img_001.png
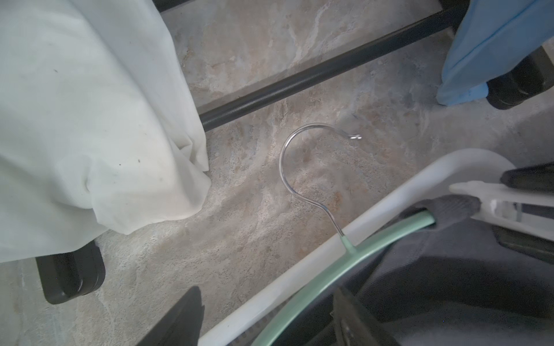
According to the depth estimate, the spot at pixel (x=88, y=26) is 107 mm from the camera.
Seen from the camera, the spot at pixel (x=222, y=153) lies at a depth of 238 mm.
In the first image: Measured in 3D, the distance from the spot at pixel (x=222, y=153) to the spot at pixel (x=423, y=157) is 246 mm.
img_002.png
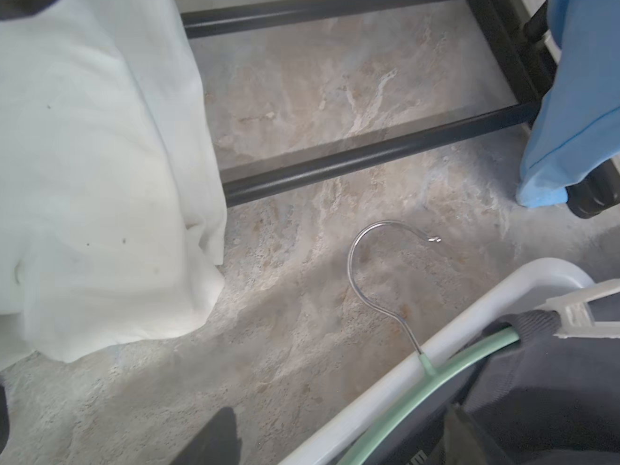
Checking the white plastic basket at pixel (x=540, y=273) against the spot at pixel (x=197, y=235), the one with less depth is the white plastic basket at pixel (x=540, y=273).
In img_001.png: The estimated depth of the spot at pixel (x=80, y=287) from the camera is 204 mm.
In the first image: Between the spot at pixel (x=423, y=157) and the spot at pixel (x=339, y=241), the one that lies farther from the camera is the spot at pixel (x=423, y=157).
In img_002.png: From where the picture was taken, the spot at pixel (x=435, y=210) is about 295 mm away.
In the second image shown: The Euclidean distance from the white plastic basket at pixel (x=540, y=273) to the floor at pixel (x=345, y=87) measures 239 mm.
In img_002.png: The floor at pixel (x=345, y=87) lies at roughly 321 mm from the camera.
